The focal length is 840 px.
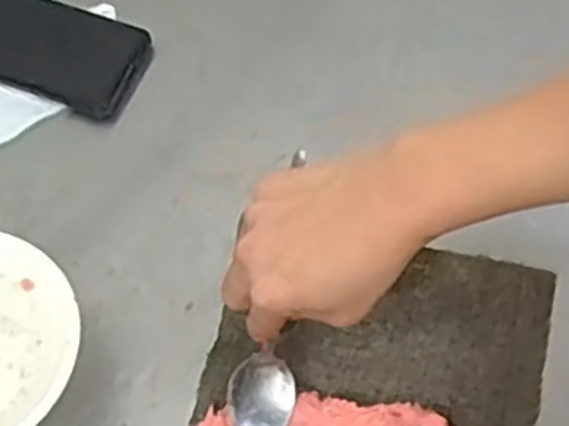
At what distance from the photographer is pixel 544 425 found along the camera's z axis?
469 mm

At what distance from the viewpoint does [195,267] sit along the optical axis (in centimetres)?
54.7

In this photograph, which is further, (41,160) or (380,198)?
(41,160)

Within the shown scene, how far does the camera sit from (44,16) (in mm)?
644

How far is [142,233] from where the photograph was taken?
0.561m

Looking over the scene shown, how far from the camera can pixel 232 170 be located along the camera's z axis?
0.583m

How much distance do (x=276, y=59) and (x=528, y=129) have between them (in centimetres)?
30.0

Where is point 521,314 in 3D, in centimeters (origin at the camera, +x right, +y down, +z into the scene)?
(14.6, 6.2, 50.4)

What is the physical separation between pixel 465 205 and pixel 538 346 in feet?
0.562

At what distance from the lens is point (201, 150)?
0.592m

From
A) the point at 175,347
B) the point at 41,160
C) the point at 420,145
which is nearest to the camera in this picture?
the point at 420,145

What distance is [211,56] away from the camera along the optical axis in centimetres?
62.8

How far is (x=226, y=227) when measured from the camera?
0.559m

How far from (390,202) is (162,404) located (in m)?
0.207

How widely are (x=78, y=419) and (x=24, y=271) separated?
0.093m

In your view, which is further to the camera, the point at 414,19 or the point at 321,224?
the point at 414,19

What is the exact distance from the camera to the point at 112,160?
589 mm

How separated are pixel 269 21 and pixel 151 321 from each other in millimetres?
250

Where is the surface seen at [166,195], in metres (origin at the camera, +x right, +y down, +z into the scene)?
(-0.077, -0.010, 0.576)

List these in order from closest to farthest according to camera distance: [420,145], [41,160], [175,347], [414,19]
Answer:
[420,145]
[175,347]
[41,160]
[414,19]

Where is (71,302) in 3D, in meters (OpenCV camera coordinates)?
(-0.120, 0.052, 0.487)

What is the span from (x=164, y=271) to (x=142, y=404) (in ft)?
0.295
